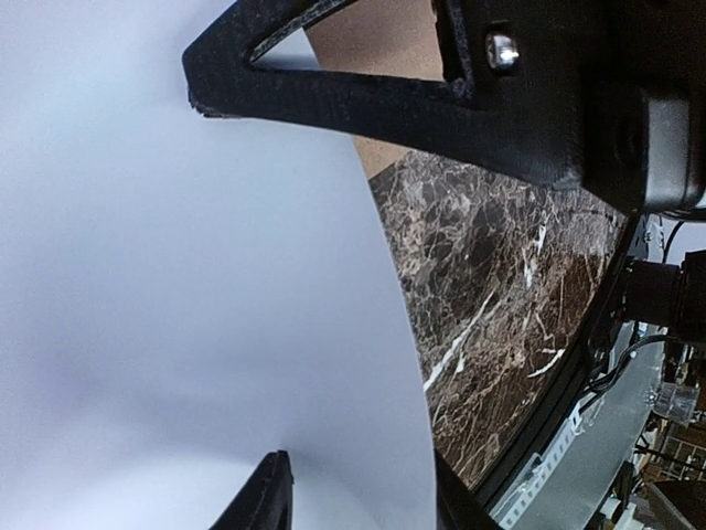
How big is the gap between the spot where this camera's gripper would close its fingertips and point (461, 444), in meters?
0.15

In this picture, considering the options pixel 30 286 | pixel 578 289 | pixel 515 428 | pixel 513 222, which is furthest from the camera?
pixel 578 289

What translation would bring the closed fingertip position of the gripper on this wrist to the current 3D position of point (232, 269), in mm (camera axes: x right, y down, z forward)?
(-34, -53, 13)

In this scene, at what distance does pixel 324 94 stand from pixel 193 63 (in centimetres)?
3.2

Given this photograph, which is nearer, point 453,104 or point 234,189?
point 453,104

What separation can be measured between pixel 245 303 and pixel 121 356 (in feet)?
0.14

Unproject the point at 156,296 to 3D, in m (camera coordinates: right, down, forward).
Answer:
(-0.054, 0.009, 0.100)

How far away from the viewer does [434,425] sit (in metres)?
0.19

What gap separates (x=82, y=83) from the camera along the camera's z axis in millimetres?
82

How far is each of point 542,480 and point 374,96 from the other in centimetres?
37.8

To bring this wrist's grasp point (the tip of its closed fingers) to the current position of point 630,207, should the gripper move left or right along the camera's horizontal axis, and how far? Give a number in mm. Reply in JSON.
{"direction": "right", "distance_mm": 39}

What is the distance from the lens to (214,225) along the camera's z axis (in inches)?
4.04

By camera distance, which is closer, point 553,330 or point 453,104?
point 453,104

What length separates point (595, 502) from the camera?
45.7 centimetres

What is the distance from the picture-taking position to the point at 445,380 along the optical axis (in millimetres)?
194

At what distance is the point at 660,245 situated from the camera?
0.40 m

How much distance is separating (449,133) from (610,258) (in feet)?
1.13

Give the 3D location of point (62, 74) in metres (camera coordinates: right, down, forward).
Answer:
(-0.083, -0.056, 0.080)

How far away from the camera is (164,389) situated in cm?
10.5

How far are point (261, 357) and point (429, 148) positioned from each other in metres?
0.08

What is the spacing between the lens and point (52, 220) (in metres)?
0.09

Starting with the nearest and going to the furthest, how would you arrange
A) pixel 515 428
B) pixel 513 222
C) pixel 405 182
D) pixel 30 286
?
pixel 30 286 < pixel 405 182 < pixel 513 222 < pixel 515 428

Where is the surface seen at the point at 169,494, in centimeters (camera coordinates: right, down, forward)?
(-6.2, 8.1, 10.9)

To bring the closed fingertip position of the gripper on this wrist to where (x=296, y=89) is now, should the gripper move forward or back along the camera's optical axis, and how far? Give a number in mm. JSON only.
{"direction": "back", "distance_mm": 23}

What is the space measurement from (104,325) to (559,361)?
307mm

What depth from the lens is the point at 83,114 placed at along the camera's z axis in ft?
0.28

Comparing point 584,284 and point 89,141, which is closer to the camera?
point 89,141
